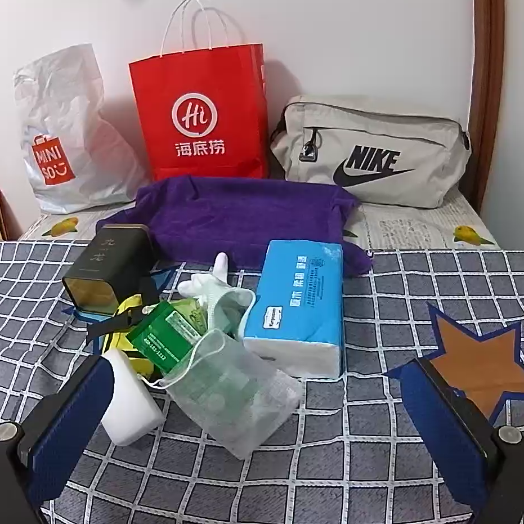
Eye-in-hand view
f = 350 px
Is the dark green box at <108, 272> less or more of a hazard to an arm working on the left side of the view than to one on the right? more
Is the strip of image to the left of the dark green box at <108, 272> narrower than the strip to its right? yes
